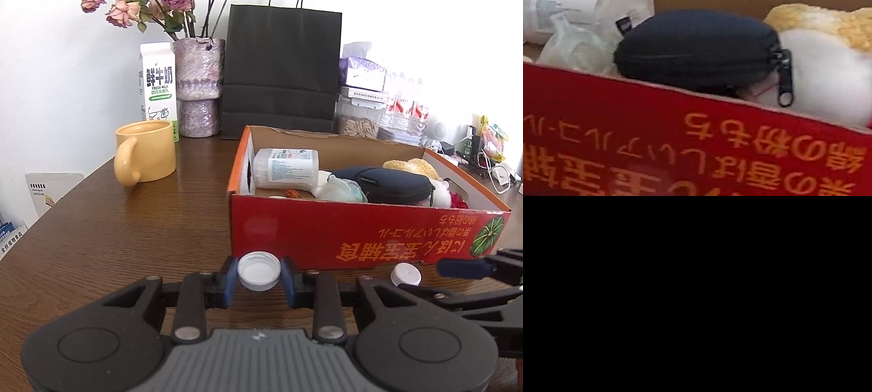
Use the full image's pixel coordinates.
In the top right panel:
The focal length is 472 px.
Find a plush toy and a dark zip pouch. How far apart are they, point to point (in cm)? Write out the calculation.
Plush toy: at (848, 55), depth: about 18.5 cm
Dark zip pouch: at (695, 52), depth: about 18.2 cm
Difference in the image plane: about 6.8 cm
Depth difference = 18.5 - 18.2 = 0.3 cm
Distance = sqrt(difference in the image plane^2 + depth difference^2) = sqrt(6.8^2 + 0.3^2) = 6.8 cm
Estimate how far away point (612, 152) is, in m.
0.17
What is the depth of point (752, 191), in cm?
15.6
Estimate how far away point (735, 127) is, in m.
0.14
